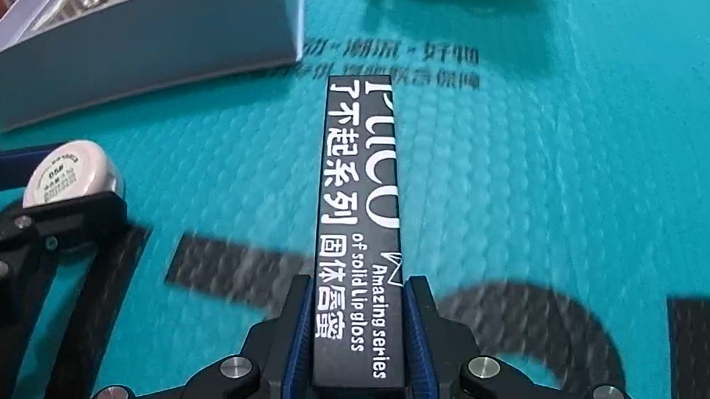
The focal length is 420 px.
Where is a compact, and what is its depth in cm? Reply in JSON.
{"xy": [72, 173], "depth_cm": 14.4}
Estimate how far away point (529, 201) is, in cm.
14.5
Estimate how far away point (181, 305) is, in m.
0.132
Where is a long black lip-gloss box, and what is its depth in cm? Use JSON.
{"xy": [362, 217], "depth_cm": 12.4}
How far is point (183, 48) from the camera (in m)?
0.187
